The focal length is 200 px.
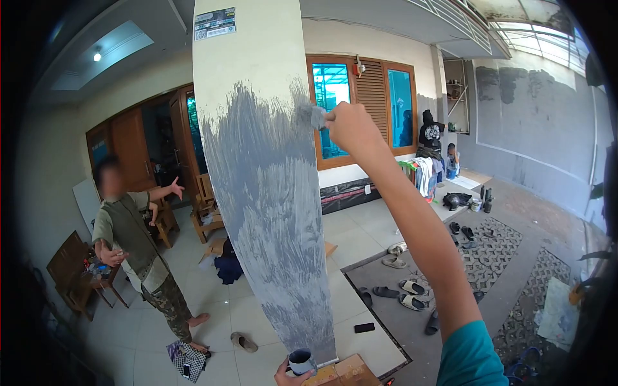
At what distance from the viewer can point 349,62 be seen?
88.70 inches

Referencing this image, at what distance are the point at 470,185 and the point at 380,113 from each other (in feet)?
8.154

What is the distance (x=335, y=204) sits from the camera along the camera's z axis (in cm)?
281.6

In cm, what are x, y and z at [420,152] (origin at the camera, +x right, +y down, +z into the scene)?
(149.2, -55.6, 256.2)

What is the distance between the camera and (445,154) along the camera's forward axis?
11.012 feet

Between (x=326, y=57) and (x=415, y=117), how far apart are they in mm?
1771

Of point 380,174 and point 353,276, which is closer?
point 380,174

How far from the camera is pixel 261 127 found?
1.341ft

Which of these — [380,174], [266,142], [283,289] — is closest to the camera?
[380,174]

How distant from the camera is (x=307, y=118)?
1.369 ft

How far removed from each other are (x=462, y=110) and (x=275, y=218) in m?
5.301

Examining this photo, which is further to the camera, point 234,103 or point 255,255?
point 255,255

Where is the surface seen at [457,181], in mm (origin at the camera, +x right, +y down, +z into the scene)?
(2876, -190, 3316)

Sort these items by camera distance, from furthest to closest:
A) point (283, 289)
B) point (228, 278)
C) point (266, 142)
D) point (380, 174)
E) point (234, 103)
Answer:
point (228, 278) → point (283, 289) → point (266, 142) → point (234, 103) → point (380, 174)

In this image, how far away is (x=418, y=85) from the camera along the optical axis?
8.694ft

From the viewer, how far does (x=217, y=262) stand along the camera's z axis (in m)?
1.918

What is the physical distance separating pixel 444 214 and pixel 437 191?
796 millimetres

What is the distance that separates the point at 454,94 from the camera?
135.06 inches

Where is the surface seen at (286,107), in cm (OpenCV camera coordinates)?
(-6.9, -18.6, 41.0)

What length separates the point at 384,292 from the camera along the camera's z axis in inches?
62.00

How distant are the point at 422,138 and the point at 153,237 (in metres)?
4.253

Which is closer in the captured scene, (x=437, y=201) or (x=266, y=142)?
(x=266, y=142)

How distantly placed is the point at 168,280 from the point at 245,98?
124.8 centimetres
